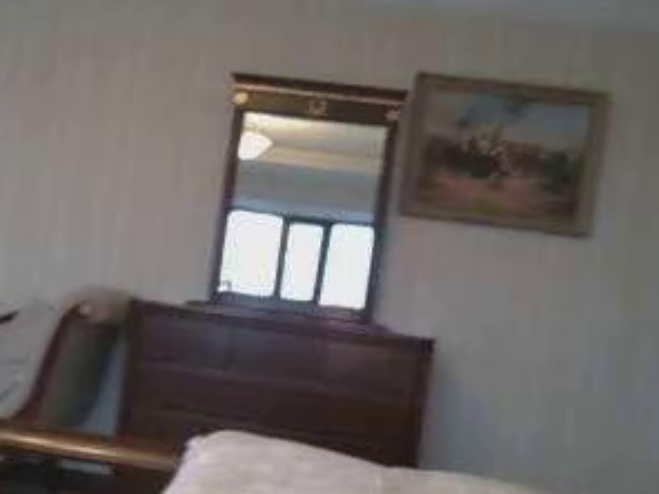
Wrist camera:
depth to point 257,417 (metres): 3.2
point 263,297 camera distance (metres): 3.7
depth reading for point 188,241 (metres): 3.7
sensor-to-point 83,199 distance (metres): 3.7
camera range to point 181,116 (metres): 3.8
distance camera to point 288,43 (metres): 3.8
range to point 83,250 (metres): 3.7
